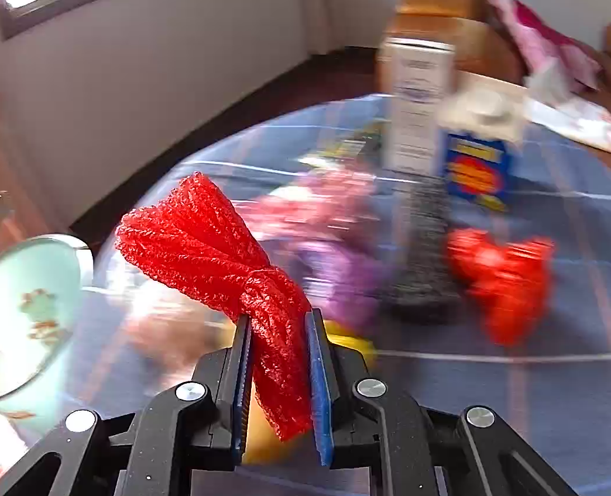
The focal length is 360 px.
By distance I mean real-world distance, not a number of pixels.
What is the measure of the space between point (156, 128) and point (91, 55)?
46.9 cm

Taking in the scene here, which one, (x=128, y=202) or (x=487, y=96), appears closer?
(x=487, y=96)

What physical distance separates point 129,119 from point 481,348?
148.0cm

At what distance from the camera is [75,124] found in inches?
42.34

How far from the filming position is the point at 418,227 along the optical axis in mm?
260

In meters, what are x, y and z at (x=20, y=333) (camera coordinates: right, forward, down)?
(-0.386, 0.371, 0.123)

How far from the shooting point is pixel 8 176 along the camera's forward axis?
79.2 cm

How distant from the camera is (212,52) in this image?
1.554 m

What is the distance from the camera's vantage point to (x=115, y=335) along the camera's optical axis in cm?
23.5

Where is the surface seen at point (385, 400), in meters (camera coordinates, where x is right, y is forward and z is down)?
(0.019, 0.076, 0.035)

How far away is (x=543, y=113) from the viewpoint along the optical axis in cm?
86.2

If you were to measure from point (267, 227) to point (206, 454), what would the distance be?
0.710 ft

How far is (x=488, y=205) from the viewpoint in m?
0.308

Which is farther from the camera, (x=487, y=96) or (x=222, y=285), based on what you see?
(x=487, y=96)

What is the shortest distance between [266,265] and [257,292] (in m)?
0.017

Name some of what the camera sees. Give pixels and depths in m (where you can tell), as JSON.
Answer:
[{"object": "red plastic bag", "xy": [501, 275], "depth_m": 0.212}, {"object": "red foam net", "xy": [220, 270]}, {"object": "blue carton", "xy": [477, 152], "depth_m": 0.286}, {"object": "black net", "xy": [419, 258]}, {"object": "white carton", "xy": [416, 106], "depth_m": 0.304}, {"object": "bin", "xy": [10, 323], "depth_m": 0.356}]

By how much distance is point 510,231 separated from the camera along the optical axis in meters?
0.283
